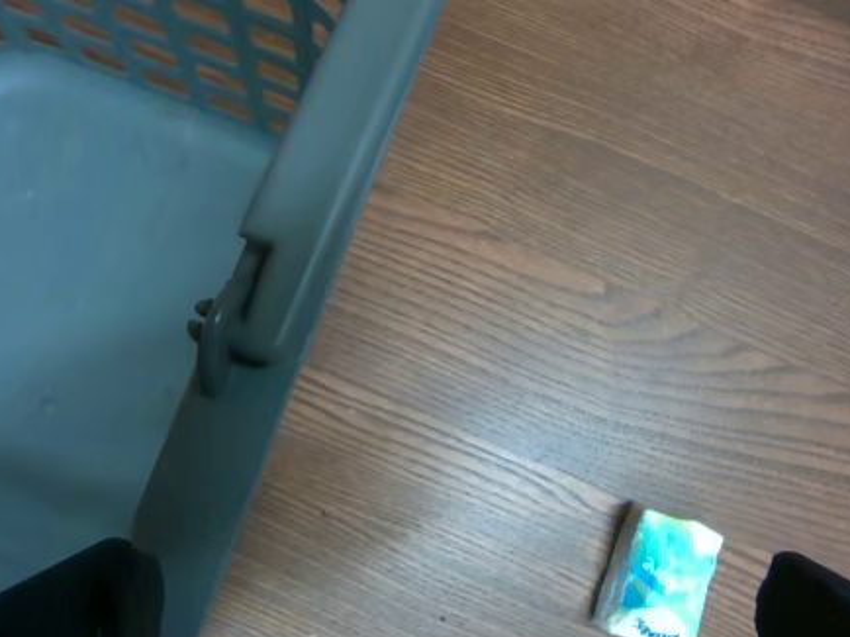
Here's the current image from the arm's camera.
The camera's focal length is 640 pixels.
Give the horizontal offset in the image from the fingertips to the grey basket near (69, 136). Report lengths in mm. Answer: 230mm to the left
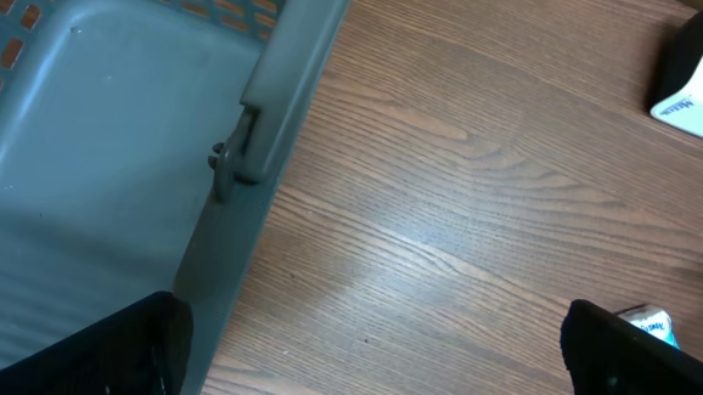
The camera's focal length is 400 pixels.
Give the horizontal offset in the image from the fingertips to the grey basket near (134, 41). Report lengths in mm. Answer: 230mm to the left
